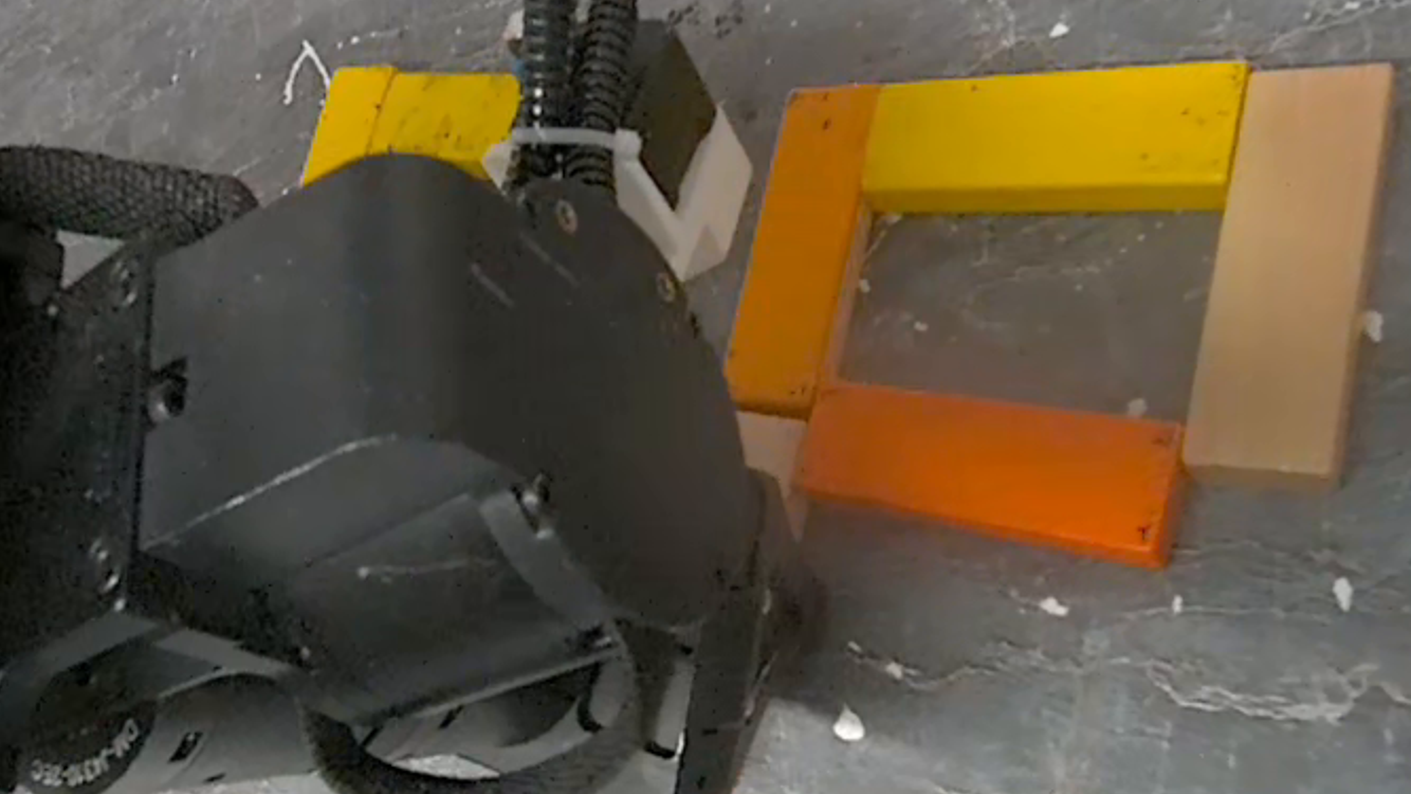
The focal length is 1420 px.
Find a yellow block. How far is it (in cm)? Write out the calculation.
Position in the image: (1092, 134)
Opposite edges: (866, 154), (1235, 134)
Size in pixels = √((1235 − 866)² + (154 − 134)²) = 370 px
True size ≈ 8.9 cm
Distance from the camera = focal length × true size ÷ size in pixels = 1420 × 8.9 ÷ 370 = 34.2 cm
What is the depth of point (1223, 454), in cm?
30.7
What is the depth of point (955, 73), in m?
0.388
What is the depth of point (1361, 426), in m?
0.307
